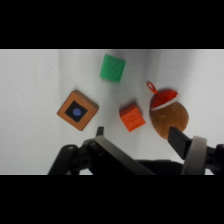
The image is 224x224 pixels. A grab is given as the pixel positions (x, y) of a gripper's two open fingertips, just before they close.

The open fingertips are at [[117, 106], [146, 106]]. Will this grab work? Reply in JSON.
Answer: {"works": false, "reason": "slips"}

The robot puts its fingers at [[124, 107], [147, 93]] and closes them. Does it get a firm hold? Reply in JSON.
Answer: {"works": false, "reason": "finger_hits_object"}

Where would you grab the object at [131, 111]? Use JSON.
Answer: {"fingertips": [[120, 123], [142, 110]]}

